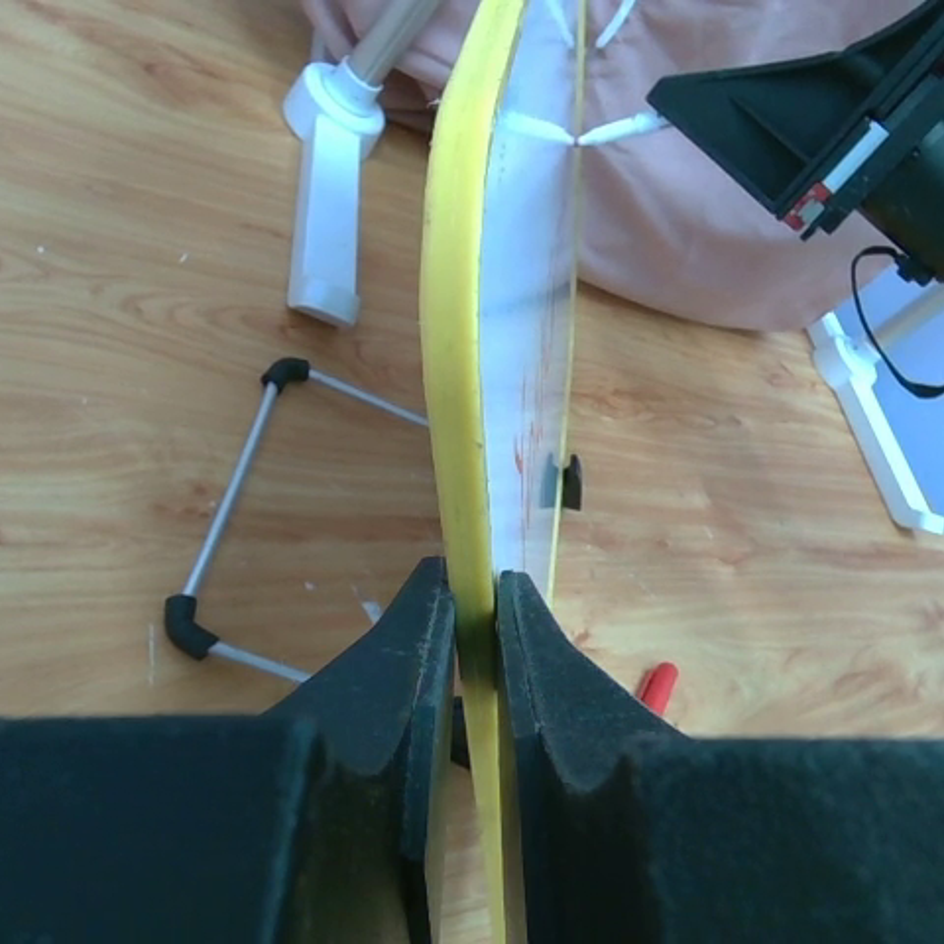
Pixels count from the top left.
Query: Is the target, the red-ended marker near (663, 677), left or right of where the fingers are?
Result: right
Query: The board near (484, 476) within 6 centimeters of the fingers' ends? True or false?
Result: true
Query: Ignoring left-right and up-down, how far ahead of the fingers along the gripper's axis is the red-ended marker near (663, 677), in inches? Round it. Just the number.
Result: 5
